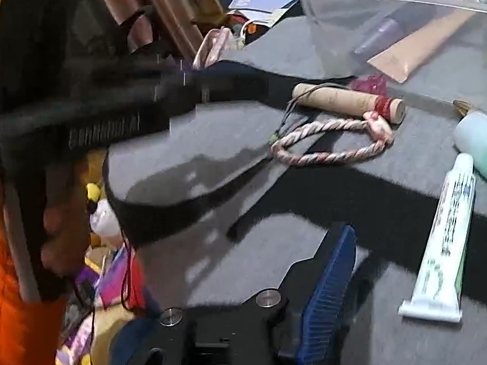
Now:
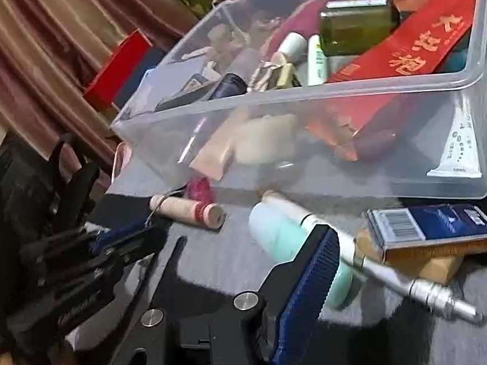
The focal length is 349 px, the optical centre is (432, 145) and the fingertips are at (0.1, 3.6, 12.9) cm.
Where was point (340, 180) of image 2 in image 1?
out of view
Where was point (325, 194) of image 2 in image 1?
out of view
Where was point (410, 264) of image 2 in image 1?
out of view
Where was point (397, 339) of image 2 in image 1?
out of view
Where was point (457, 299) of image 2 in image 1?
out of view
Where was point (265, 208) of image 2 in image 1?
[480, 119]
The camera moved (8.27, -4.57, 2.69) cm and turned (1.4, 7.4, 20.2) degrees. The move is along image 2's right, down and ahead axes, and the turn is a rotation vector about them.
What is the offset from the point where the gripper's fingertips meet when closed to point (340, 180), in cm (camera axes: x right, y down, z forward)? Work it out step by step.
Same point in image 1: out of view, so can't triangulate
Estimated depth ~ 16.5 cm
Right of the camera ~ -4.5 cm
Down from the camera ~ 1.7 cm
Offset = (right, down, depth) - fingertips = (-4.5, 1.7, 16.5) - (0.1, 3.6, 12.9) = (-4.6, -1.9, 3.6) cm
If I closed now, would that point be between the fingertips? no
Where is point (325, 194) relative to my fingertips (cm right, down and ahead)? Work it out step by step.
Same point in image 1: out of view, so can't triangulate
Estimated depth ~ 17.9 cm
Right of the camera ~ -5.7 cm
Down from the camera ~ 2.7 cm
Offset = (right, down, depth) - fingertips = (-5.7, 2.7, 17.9) - (0.1, 3.6, 12.9) = (-5.8, -0.9, 5.0) cm
If I closed now, would that point be between the fingertips? no
